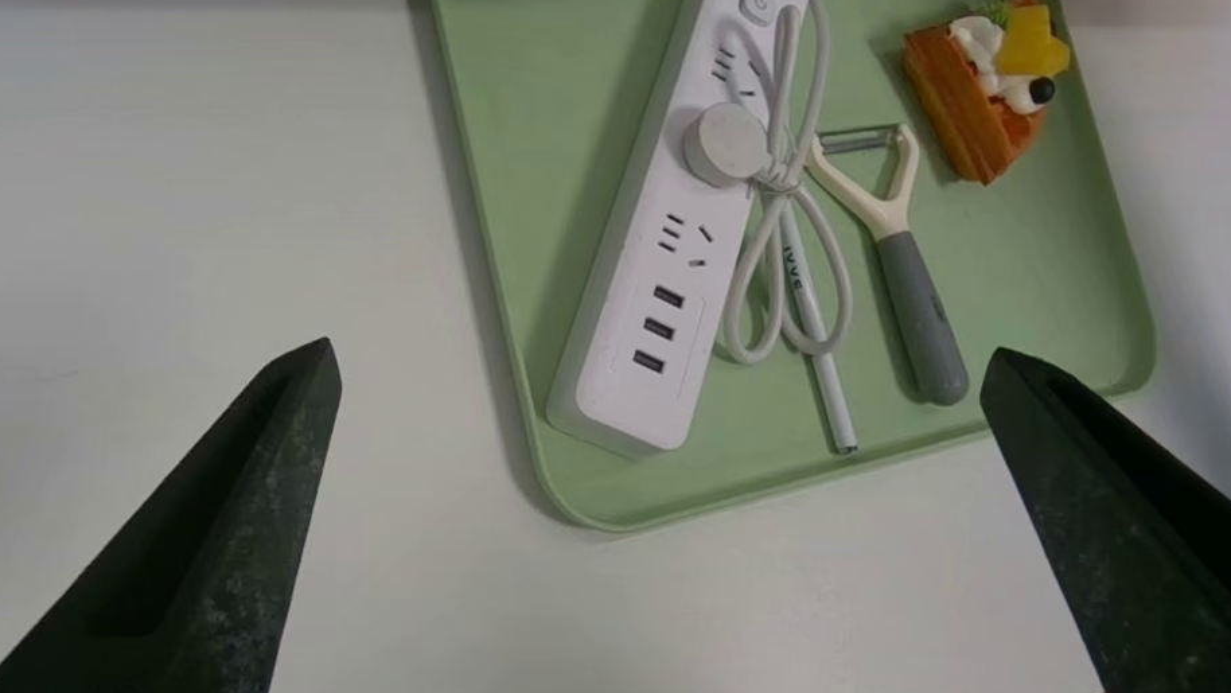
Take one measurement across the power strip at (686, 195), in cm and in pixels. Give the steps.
Real span: about 5.4 cm
Opposite edges: (623, 176), (749, 215)
Apparent span = sqrt((749 - 623)^2 + (215 - 176)^2) = 132 px
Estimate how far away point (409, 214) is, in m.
0.33
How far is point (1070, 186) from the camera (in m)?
0.49
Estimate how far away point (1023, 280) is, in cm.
46.1
